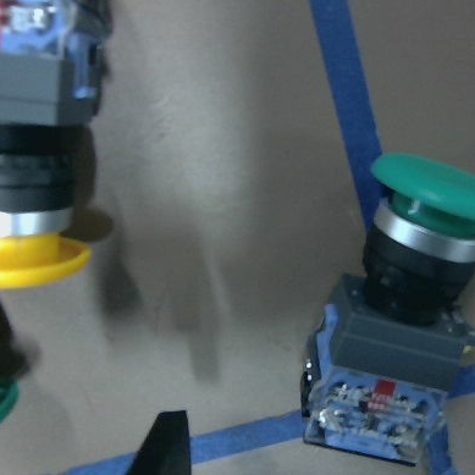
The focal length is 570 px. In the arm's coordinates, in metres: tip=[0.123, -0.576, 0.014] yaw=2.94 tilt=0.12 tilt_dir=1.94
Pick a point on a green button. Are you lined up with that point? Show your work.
Green button: at (415, 315)
Going straight down, the gripper lands at: (357, 421)
Gap right in the image ~ 0.015 m
Gap up in the image ~ 0.034 m
Image right, in the arm's axes = (cos(yaw), sin(yaw)) = (cos(2.94), sin(2.94)) = (-0.980, 0.200)
Image up, in the arm's axes = (-sin(yaw), cos(yaw)) = (-0.200, -0.980)
Move = gap right * image right + gap up * image up = 0.015 * (-0.980, 0.200) + 0.034 * (-0.200, -0.980) = (-0.021, -0.030) m
Goal = tip + move = (0.123, -0.576) + (-0.021, -0.030) = (0.102, -0.606) m
Distance to move = sqrt((-0.021)**2 + (-0.030)**2) = 0.037 m
Lined up (within 0.02 m)? 0.037 >= 0.02, so no
